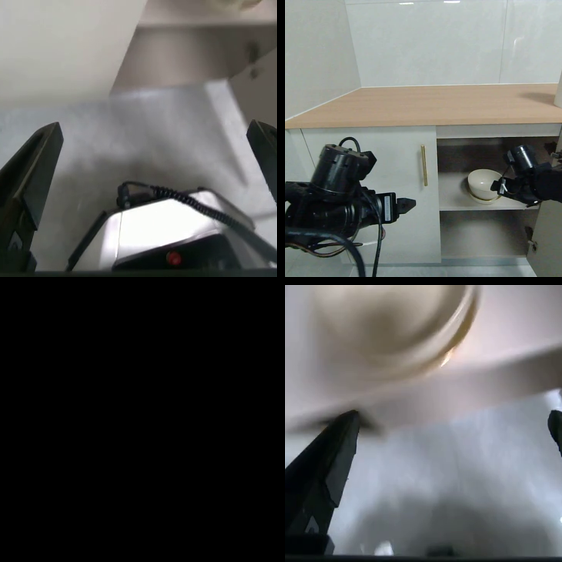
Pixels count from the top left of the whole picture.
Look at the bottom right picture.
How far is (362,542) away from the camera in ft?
2.403

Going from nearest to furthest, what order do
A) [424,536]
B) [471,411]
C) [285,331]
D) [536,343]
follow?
[536,343], [285,331], [471,411], [424,536]

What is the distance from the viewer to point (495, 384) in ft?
1.656

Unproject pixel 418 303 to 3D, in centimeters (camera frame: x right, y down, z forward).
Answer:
(-0.5, -13.1, 27.3)

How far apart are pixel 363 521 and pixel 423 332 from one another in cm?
62.4

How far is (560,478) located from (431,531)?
0.354 m

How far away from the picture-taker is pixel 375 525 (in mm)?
724

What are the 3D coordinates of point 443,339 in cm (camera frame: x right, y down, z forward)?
(2.1, -8.7, 26.1)

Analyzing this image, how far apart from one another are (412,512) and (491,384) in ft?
1.343

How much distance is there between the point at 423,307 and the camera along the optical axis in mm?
271

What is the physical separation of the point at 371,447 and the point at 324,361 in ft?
1.533

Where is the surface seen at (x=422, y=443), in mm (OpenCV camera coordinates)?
(-3, 56, 698)

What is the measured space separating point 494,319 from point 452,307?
0.152 feet

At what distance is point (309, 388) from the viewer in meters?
0.303

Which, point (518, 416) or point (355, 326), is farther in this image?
point (518, 416)

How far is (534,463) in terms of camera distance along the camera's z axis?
608 mm

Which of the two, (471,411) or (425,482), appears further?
(425,482)

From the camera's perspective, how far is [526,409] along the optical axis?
0.621 m

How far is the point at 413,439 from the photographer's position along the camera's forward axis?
2.320 ft

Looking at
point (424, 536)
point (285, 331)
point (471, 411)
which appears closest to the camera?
point (285, 331)

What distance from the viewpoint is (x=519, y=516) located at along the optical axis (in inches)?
24.01

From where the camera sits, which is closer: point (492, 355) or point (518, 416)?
point (492, 355)

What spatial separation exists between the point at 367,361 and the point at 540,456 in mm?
496
